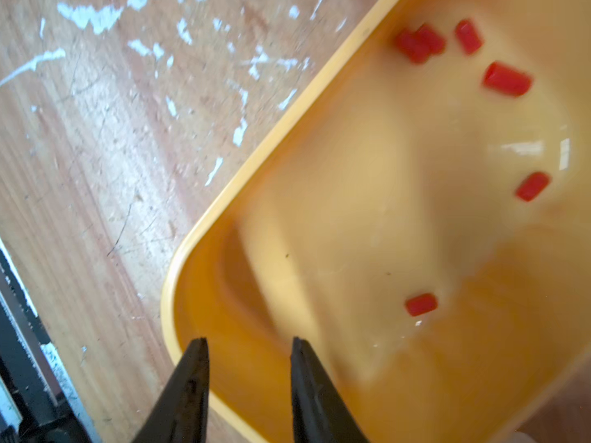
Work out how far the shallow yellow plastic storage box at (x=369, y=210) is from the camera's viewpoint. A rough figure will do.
I'd estimate 181 millimeters.
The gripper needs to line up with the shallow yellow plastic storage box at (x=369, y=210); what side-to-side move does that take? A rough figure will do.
72 millimeters right or so.
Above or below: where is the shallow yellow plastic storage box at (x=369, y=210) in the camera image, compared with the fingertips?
The shallow yellow plastic storage box at (x=369, y=210) appears above the fingertips in the camera image.
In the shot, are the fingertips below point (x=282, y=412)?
No.
